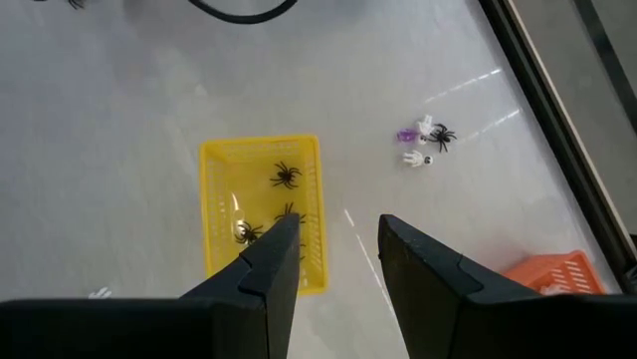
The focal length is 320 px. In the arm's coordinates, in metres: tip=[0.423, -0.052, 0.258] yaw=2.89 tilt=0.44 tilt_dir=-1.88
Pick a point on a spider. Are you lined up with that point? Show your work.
Spider: pixel (286, 175)
Going straight down, the gripper lands at: (322, 214)
Offset right in the image: about -0.039 m
Offset up in the image: about 0.042 m
Image right, in the arm's axes = (cos(yaw), sin(yaw)) = (cos(2.89), sin(2.89)) = (-0.969, 0.249)
Image up, in the arm's axes = (-sin(yaw), cos(yaw)) = (-0.249, -0.969)
Move = offset right * image right + offset up * image up = -0.039 * (-0.969, 0.249) + 0.042 * (-0.249, -0.969) = (0.027, -0.050) m
New position = tip + move = (0.423, -0.052) + (0.027, -0.050) = (0.450, -0.102) m
Distance to move = sqrt(0.027^2 + (-0.050)^2) = 0.057 m
Lined up (within 0.02 m)? 0.057 >= 0.02, so no
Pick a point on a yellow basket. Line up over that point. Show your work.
Yellow basket: pixel (242, 199)
Going straight down, the gripper lands at: (322, 214)
Offset right in the image: about -0.086 m
Offset up in the image: about 0.014 m
Image right, in the arm's axes = (cos(yaw), sin(yaw)) = (cos(2.89), sin(2.89)) = (-0.969, 0.249)
Image up, in the arm's axes = (-sin(yaw), cos(yaw)) = (-0.249, -0.969)
Move = offset right * image right + offset up * image up = -0.086 * (-0.969, 0.249) + 0.014 * (-0.249, -0.969) = (0.080, -0.035) m
New position = tip + move = (0.423, -0.052) + (0.080, -0.035) = (0.503, -0.087) m
Distance to move = sqrt(0.080^2 + (-0.035)^2) = 0.087 m
Lined up before moving (within 0.02 m)? 0.087 >= 0.02, so no
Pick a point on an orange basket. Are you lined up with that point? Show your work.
Orange basket: pixel (562, 272)
Going straight down, the gripper lands at: (322, 214)
Offset right in the image: about 0.275 m
Offset up in the image: about -0.067 m
Image right, in the arm's axes = (cos(yaw), sin(yaw)) = (cos(2.89), sin(2.89)) = (-0.969, 0.249)
Image up, in the arm's axes = (-sin(yaw), cos(yaw)) = (-0.249, -0.969)
Move = offset right * image right + offset up * image up = 0.275 * (-0.969, 0.249) + (-0.067) * (-0.249, -0.969) = (-0.250, 0.133) m
New position = tip + move = (0.423, -0.052) + (-0.250, 0.133) = (0.173, 0.081) m
Distance to move = sqrt((-0.250)^2 + 0.133^2) = 0.283 m
Lined up (within 0.02 m)? 0.283 >= 0.02, so no
